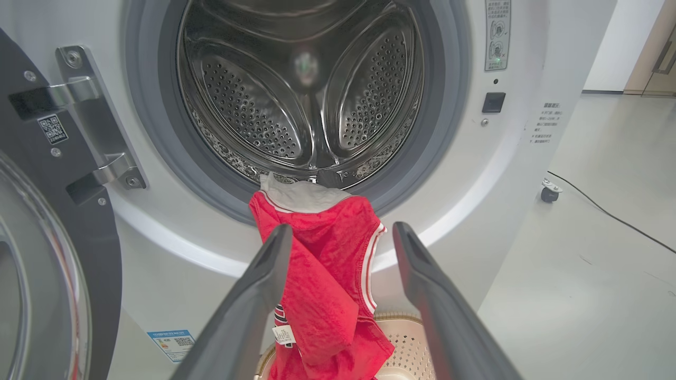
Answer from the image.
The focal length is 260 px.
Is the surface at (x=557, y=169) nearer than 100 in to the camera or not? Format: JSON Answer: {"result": true}
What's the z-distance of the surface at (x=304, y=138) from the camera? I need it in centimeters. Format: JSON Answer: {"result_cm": 30.6}
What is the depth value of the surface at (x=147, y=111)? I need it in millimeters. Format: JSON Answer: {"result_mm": 228}
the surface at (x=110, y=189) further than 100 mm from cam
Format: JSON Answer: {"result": true}
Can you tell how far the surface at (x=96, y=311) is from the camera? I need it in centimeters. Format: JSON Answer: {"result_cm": 20.8}
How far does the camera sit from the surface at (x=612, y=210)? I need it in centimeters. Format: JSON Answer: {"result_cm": 86.5}
